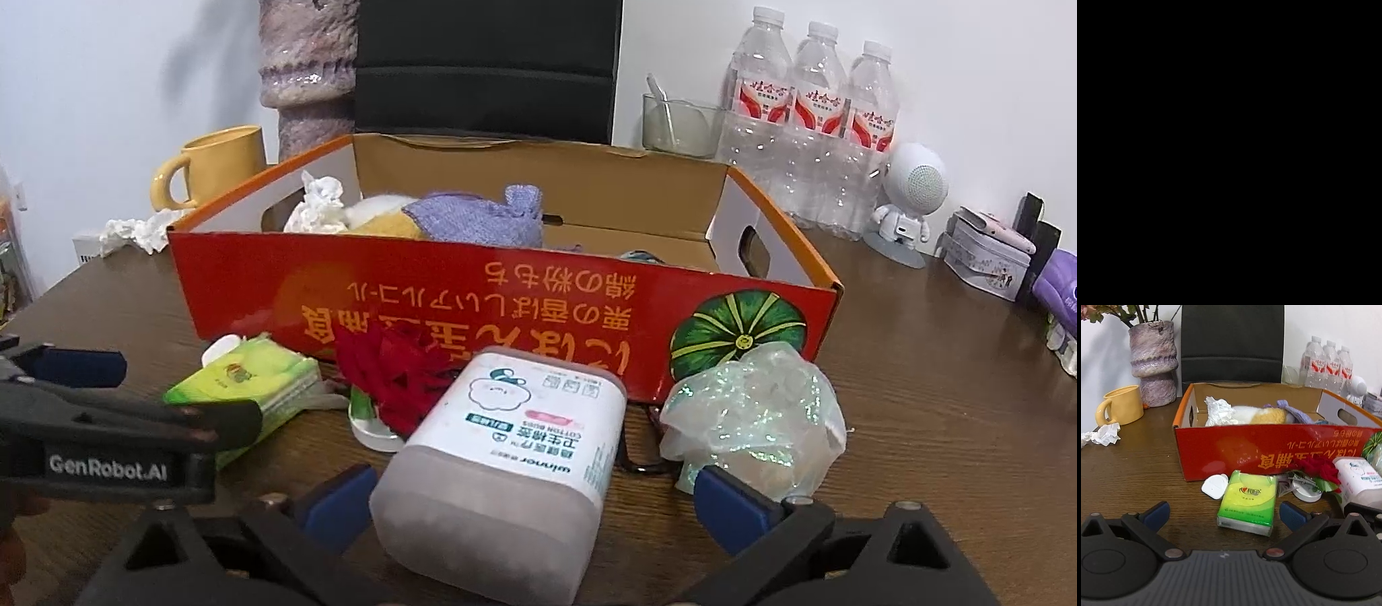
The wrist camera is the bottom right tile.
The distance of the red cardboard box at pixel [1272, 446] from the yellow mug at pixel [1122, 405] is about 13.2 in.
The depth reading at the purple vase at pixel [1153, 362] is 13.9 in.
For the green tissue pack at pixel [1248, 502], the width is 1.9 in.
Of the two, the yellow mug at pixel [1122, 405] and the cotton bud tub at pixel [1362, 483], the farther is the yellow mug.
